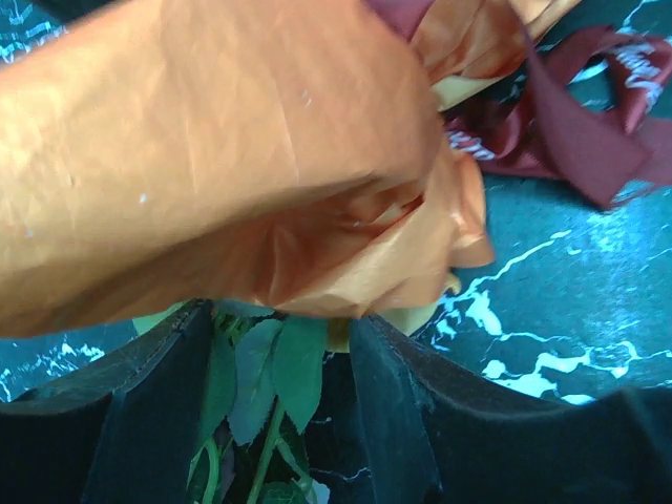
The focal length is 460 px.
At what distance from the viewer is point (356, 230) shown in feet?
0.398

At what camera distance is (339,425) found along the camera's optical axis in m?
0.210

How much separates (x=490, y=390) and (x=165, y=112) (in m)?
0.074

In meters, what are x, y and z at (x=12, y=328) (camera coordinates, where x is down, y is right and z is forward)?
(0.014, -0.061, 0.079)

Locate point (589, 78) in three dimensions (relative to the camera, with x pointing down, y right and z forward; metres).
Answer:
(-0.072, 0.105, 0.201)

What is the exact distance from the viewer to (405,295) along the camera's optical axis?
0.134m

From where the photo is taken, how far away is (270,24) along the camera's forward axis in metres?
0.087

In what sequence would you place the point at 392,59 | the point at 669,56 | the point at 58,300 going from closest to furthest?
1. the point at 58,300
2. the point at 392,59
3. the point at 669,56

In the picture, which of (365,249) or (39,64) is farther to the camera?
(365,249)

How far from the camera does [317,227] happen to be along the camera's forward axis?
12.0 cm

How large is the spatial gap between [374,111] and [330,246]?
0.037m

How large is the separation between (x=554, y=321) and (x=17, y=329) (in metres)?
0.188

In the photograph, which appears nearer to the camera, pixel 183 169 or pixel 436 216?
pixel 183 169

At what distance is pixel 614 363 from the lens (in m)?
0.187

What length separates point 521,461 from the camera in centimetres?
5.0

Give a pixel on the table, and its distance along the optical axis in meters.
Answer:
(604, 278), 0.191 meters

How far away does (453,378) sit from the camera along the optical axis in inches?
3.40

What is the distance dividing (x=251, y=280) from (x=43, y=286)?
5.3 centimetres
